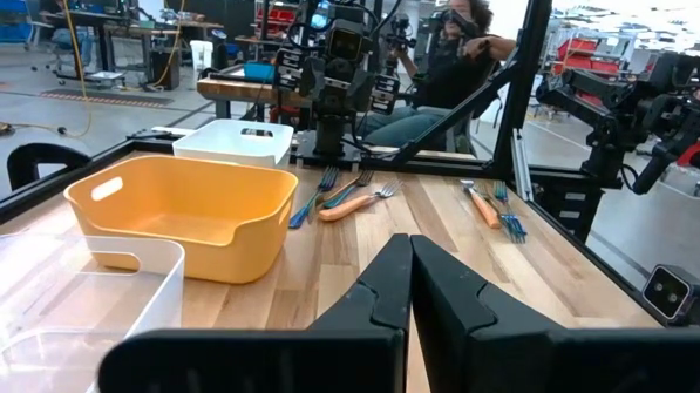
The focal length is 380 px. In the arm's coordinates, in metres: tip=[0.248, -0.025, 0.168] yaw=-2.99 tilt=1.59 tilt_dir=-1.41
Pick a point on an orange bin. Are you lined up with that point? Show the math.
Orange bin: at (204, 204)
Where the gripper would land, going straight down: below the picture
Offset right in the picture ≈ -0.219 m
Offset up in the picture ≈ 0.353 m
Picture right, in the arm's axes = (cos(yaw), sin(yaw)) = (cos(-2.99), sin(-2.99)) = (-0.989, -0.151)
Picture up, in the arm's axes = (-sin(yaw), cos(yaw)) = (0.151, -0.989)
Move = offset right * picture right + offset up * picture up = -0.219 * (-0.989, -0.151) + 0.353 * (0.151, -0.989) = (0.270, -0.316) m
Goal = tip + move = (0.248, -0.025) + (0.270, -0.316) = (0.518, -0.341) m
Distance to move = sqrt(0.270^2 + (-0.316)^2) = 0.416 m
Lined up (within 0.02 m)? 0.416 >= 0.02, so no
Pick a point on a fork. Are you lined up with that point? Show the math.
Fork: at (332, 214)
Where the gripper would land, going straight down: below the picture
Offset right in the picture ≈ -0.059 m
Offset up in the picture ≈ 0.402 m
Picture right, in the arm's axes = (cos(yaw), sin(yaw)) = (cos(-2.99), sin(-2.99)) = (-0.989, -0.151)
Picture up, in the arm's axes = (-sin(yaw), cos(yaw)) = (0.151, -0.989)
Move = offset right * picture right + offset up * picture up = -0.059 * (-0.989, -0.151) + 0.402 * (0.151, -0.989) = (0.119, -0.389) m
Goal = tip + move = (0.248, -0.025) + (0.119, -0.389) = (0.367, -0.414) m
Distance to move = sqrt(0.119^2 + (-0.389)^2) = 0.407 m
Lined up (within 0.02 m)? 0.407 >= 0.02, so no
